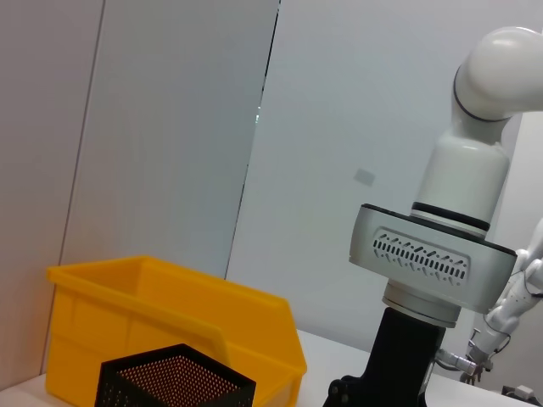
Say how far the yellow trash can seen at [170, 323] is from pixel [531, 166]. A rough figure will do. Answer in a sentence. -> The actual distance between the yellow trash can seen at [170, 323] and pixel [531, 166] is close to 8 feet.
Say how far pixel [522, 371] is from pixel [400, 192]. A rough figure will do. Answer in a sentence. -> The actual distance between pixel [522, 371] and pixel [400, 192] is close to 7 feet.
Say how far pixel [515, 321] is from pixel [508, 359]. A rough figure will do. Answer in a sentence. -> The actual distance between pixel [515, 321] and pixel [508, 359] is close to 2 feet.
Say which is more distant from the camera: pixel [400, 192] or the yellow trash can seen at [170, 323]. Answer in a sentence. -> Looking at pixel [400, 192] and the yellow trash can seen at [170, 323], the one further back is pixel [400, 192].
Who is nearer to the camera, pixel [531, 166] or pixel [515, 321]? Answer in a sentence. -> Looking at pixel [531, 166] and pixel [515, 321], what sits nearer the lens is pixel [515, 321].
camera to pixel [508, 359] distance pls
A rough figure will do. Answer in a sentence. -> The camera's distance to pixel [508, 359] comes out to 8 feet.
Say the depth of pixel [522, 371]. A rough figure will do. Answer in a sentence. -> The distance between the lens and pixel [522, 371] is 8 feet.
